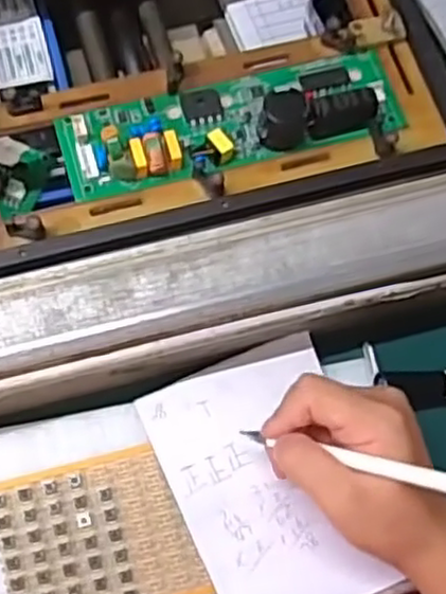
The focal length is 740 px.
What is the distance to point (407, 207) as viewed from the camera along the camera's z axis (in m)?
0.403

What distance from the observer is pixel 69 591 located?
365 mm

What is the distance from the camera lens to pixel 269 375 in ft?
1.359

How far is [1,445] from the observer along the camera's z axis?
15.36 inches

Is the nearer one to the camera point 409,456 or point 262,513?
point 409,456

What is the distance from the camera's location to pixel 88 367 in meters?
0.362

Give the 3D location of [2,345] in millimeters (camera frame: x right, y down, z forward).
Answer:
(-109, 24, 352)

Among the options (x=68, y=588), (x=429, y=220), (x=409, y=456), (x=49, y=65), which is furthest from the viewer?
(x=49, y=65)

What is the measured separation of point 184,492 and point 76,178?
7.14 inches

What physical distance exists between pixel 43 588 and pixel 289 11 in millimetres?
452

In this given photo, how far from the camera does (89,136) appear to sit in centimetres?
41.2

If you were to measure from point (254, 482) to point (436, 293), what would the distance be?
140mm

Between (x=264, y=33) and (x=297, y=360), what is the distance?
0.284m

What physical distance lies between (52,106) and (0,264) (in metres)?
0.104

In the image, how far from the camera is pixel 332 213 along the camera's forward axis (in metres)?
0.399

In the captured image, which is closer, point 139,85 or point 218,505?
point 218,505

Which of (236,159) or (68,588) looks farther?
(236,159)

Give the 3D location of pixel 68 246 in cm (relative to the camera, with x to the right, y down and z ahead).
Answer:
(-8.3, -2.7, 38.9)

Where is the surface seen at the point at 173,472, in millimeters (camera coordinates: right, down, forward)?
(-28, 96, 393)

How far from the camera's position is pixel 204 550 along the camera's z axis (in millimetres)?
381

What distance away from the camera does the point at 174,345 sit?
0.370 meters

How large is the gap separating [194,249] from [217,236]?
1.4cm

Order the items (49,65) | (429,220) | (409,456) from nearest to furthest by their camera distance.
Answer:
(409,456) → (429,220) → (49,65)
